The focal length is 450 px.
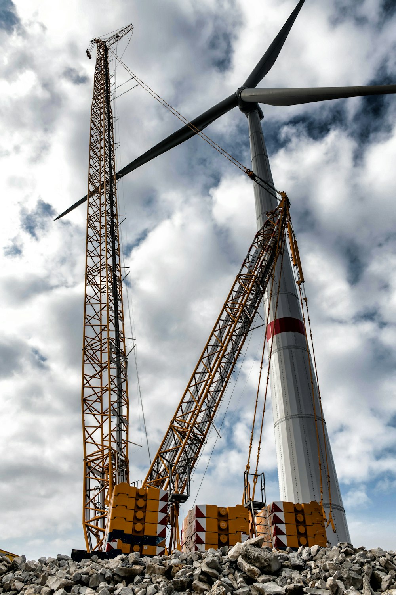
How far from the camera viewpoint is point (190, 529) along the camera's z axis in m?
19.3

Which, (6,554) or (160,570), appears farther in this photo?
(6,554)

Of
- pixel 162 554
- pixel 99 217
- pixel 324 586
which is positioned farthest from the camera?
pixel 99 217

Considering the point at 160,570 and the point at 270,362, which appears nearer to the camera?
the point at 160,570

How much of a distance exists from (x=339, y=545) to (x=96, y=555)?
773cm

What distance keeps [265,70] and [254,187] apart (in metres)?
14.8

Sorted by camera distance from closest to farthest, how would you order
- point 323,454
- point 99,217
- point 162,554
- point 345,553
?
point 345,553
point 162,554
point 323,454
point 99,217

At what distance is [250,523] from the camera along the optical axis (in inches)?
794

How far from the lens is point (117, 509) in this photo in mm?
18328

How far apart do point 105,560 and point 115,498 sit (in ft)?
15.7

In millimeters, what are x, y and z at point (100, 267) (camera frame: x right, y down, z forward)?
(-7221, -2191, 33625)

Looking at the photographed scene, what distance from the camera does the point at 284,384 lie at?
2525cm

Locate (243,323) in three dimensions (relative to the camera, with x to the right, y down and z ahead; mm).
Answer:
(2681, 1510, 26766)

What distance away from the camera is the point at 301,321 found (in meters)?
27.8

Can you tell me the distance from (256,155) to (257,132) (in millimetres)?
3018

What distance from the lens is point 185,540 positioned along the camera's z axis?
2002 centimetres

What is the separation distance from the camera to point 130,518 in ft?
60.3

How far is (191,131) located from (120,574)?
37.9 m

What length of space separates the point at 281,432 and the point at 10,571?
15.0m

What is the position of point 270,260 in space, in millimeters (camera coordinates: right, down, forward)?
(4517, -2302, 28141)

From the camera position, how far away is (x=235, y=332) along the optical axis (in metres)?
26.6

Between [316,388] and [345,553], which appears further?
[316,388]

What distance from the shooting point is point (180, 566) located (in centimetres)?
1212
